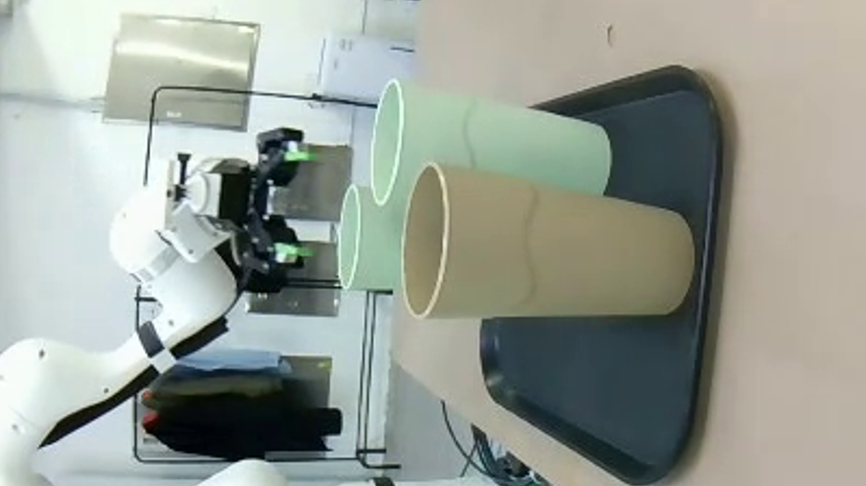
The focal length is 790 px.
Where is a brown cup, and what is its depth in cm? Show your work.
Pixel: (545, 270)
Edges: (545, 187), (545, 315)
Size in the image = 315 − 187 = 128 px
True size ≈ 7.1 cm
Depth = focal length × true size ÷ size in the image = 790 × 7.1 ÷ 128 = 43.8 cm
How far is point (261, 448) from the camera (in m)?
4.197
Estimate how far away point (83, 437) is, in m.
3.986
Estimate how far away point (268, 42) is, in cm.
397.1
